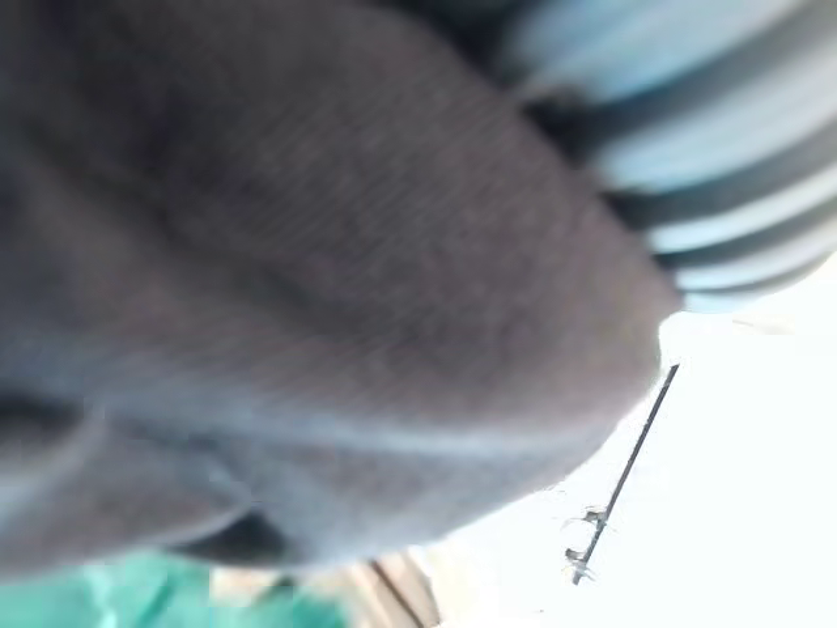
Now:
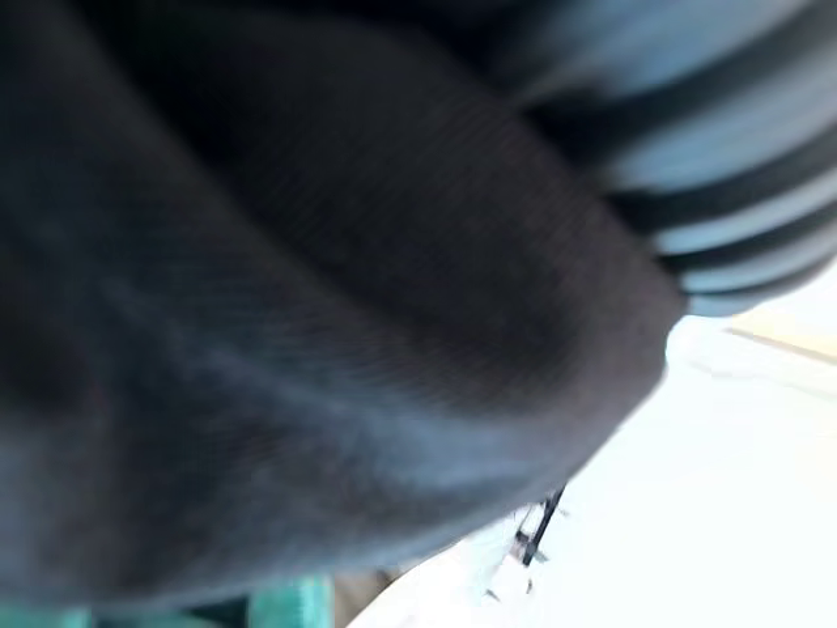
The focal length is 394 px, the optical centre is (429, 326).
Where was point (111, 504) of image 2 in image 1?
out of view
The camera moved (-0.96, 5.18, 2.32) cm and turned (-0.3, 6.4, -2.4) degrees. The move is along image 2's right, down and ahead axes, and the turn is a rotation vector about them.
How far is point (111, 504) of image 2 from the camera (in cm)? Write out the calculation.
In image 1: out of view, so can't triangulate
Depth ≈ 6.1 cm
